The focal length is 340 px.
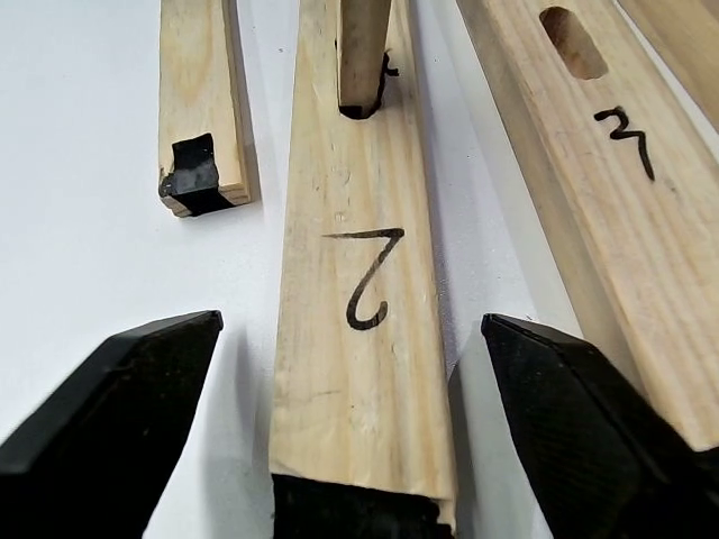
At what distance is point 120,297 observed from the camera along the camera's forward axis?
116 mm

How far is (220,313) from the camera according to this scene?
10.6 centimetres

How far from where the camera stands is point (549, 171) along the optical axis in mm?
102

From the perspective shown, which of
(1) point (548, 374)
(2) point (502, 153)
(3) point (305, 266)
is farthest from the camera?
(2) point (502, 153)

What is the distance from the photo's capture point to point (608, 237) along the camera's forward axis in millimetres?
89

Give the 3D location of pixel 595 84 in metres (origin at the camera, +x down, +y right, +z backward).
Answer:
(-0.066, 0.075, -0.108)

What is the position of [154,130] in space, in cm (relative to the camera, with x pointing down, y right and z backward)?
(-6.5, -8.1, -13.6)

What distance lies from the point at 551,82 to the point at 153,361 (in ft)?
0.444

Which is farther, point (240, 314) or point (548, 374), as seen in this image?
point (240, 314)

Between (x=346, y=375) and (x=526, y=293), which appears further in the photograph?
(x=526, y=293)

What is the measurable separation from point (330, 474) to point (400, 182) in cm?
7.6

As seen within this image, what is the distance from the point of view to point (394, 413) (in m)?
0.074

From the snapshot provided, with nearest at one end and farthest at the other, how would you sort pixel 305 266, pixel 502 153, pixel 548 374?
1. pixel 548 374
2. pixel 305 266
3. pixel 502 153

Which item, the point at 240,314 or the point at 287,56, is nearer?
the point at 240,314

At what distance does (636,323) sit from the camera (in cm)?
8.2

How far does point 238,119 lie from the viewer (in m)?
0.125

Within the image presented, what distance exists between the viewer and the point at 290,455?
7.3cm

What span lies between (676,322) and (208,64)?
0.165m

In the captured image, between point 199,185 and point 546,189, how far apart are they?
0.110 meters

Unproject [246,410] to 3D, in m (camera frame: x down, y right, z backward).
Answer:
(0.034, -0.033, -0.101)

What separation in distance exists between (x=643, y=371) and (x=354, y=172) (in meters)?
0.089

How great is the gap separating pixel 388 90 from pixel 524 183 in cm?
5.7

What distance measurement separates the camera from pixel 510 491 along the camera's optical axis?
3.62 inches
